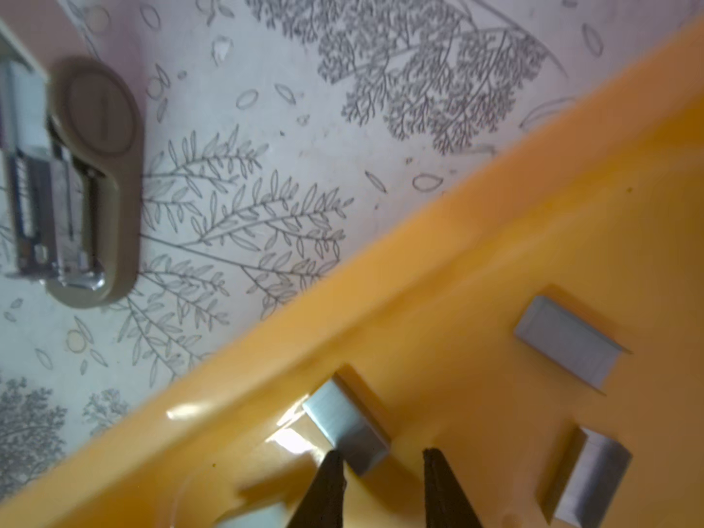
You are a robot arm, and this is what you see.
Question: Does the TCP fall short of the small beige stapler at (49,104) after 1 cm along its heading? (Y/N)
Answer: Y.

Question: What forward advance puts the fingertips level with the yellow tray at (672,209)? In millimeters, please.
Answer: That'd be 24 mm.

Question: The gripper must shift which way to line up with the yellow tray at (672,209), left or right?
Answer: For the yellow tray at (672,209), it's right.

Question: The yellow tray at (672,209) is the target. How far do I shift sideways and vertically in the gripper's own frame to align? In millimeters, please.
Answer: Go 78 mm to the right and 65 mm up.

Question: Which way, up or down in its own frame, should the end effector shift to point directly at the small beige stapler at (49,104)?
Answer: It's up in the gripper's frame.

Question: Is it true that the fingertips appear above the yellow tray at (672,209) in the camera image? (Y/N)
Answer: N.

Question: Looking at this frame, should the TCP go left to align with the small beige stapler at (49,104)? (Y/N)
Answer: Y.

